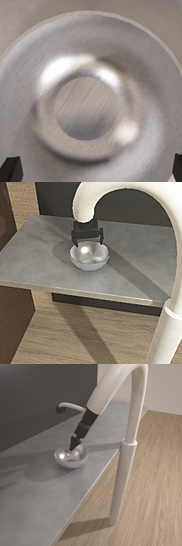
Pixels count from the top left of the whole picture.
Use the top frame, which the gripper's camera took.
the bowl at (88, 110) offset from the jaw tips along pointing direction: 10.2 cm
